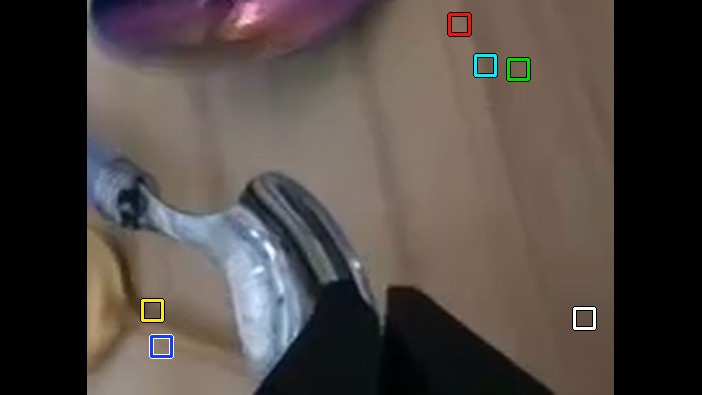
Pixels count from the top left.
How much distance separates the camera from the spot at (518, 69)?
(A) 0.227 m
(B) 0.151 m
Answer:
(B) 0.151 m
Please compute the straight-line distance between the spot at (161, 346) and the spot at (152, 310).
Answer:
0.008 m.
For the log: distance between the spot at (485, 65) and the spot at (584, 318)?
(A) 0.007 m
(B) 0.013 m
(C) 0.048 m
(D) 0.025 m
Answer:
(C) 0.048 m
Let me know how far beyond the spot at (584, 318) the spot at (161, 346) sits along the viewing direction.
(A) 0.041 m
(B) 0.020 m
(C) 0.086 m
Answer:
(A) 0.041 m
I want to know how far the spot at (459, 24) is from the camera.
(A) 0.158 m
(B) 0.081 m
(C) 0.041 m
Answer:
(A) 0.158 m
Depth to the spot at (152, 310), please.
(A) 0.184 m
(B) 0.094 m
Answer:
(A) 0.184 m
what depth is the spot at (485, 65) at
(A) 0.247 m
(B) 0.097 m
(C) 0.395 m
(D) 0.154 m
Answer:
(D) 0.154 m
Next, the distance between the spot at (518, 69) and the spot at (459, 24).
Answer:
0.015 m.
